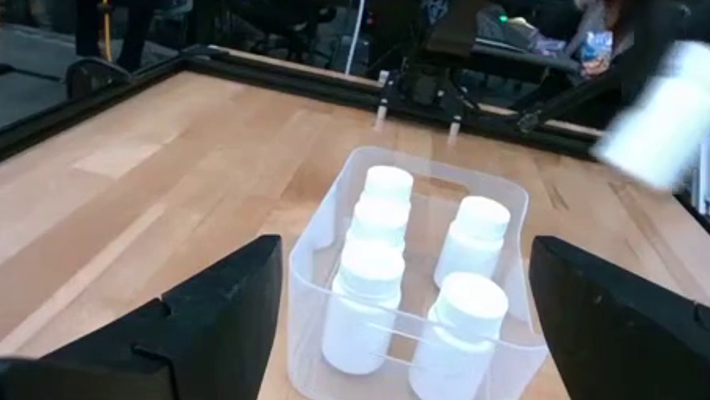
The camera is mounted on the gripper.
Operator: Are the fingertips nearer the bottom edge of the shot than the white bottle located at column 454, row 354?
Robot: No.
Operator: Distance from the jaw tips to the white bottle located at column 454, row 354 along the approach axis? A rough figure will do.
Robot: 10 centimetres forward.
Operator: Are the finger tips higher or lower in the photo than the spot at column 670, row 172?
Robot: Lower.
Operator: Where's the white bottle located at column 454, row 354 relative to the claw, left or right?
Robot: right
